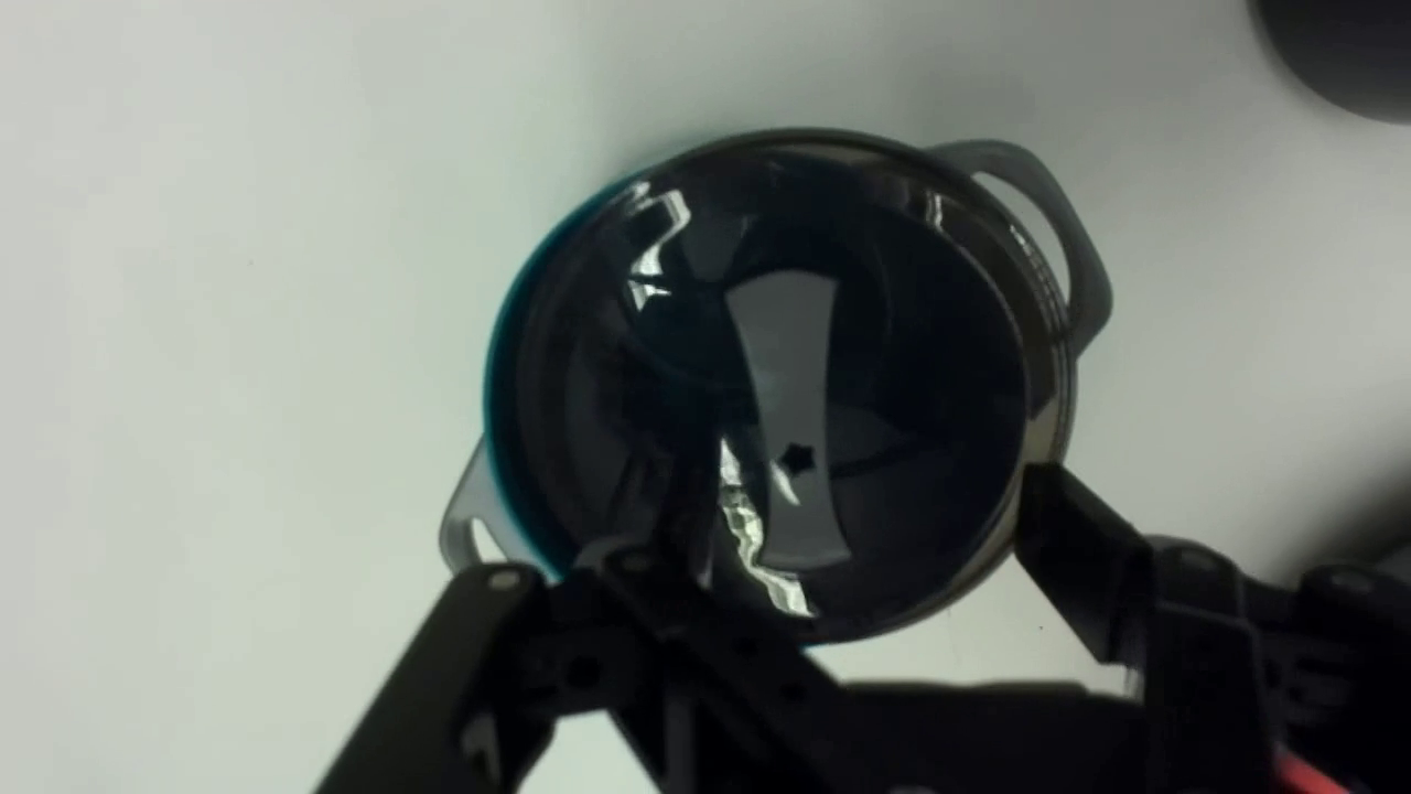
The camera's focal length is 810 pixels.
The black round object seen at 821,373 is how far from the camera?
15.2 centimetres.

